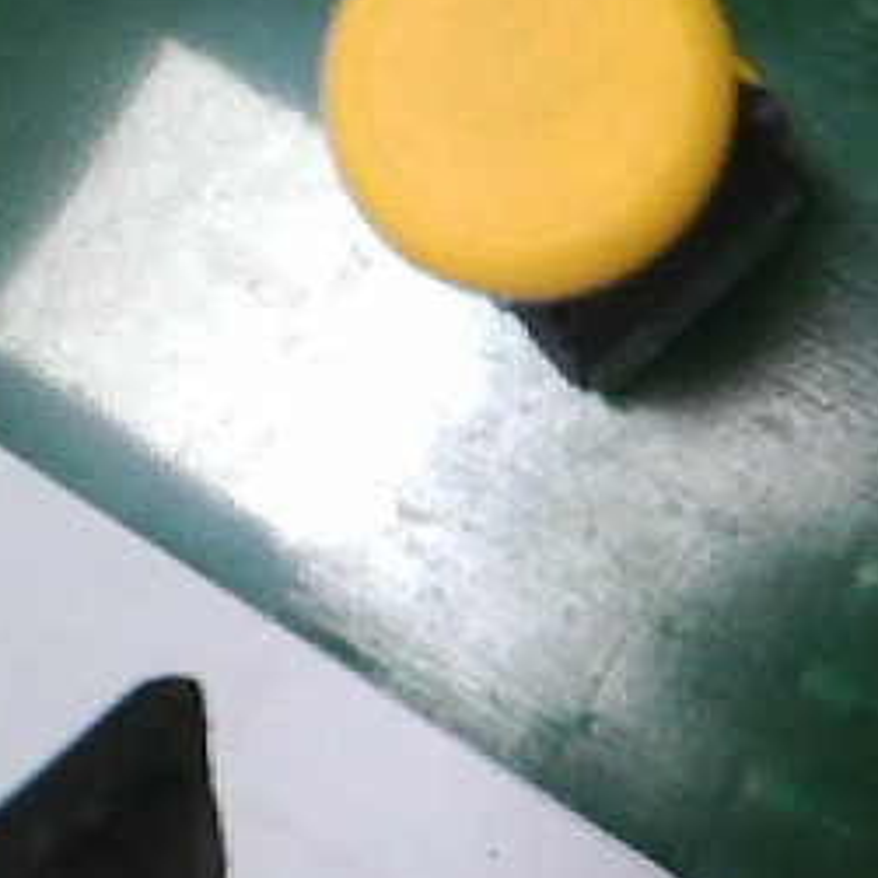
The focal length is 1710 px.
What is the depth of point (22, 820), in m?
0.093
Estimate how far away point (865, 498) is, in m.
0.213
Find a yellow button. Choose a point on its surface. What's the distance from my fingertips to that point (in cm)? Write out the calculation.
Where the fingertips would meet: pixel (704, 791), depth ≈ 11.7 cm
Yellow button: pixel (529, 50), depth ≈ 14.9 cm
Forward = object depth − fingertip depth = 14.9 − 11.7 = 3.2 cm
Right of the fingertips ≈ -1.5 cm
Down from the fingertips ≈ -5.6 cm
Distance = √(forward² + right² + down²) = √(3.2² + (-1.5)² + (-5.6)²) = 6.6 cm
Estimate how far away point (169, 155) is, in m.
0.229
